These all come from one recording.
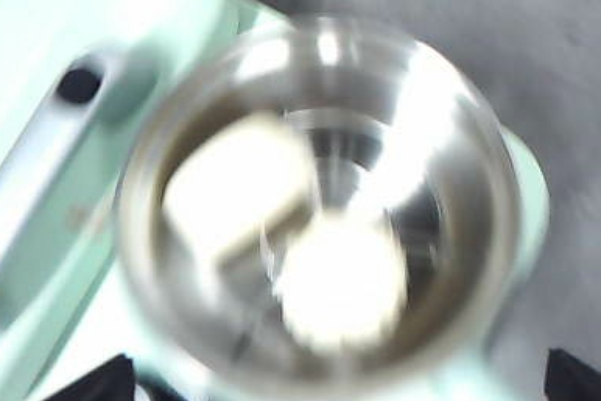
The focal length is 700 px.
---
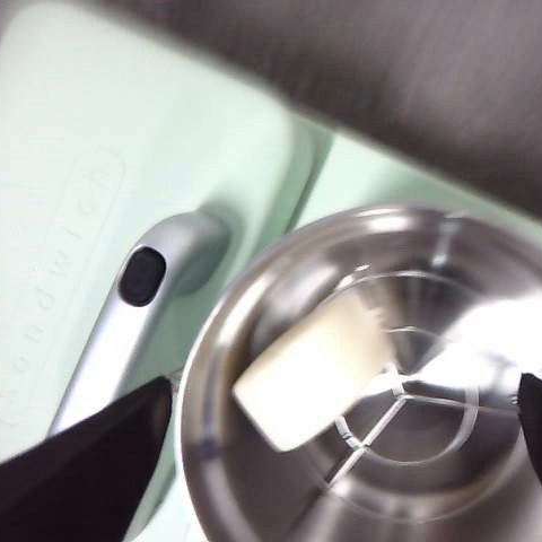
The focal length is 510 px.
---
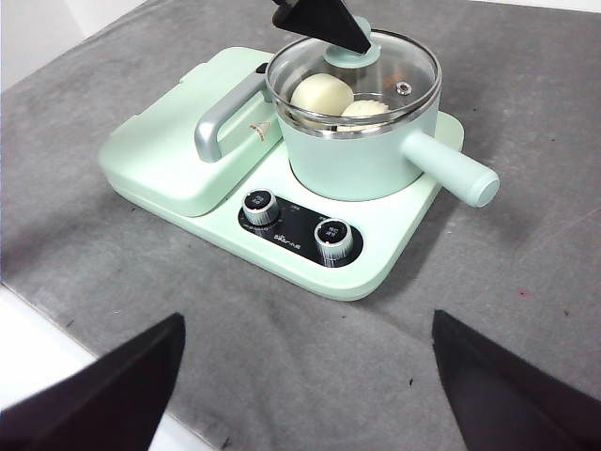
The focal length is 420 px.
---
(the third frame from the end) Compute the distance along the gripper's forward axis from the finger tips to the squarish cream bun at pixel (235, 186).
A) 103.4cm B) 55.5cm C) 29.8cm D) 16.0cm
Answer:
D
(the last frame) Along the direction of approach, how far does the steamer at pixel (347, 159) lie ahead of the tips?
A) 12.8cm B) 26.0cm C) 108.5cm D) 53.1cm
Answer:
B
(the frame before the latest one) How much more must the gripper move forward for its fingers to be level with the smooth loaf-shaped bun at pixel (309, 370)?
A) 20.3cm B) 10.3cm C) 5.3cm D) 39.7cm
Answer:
C
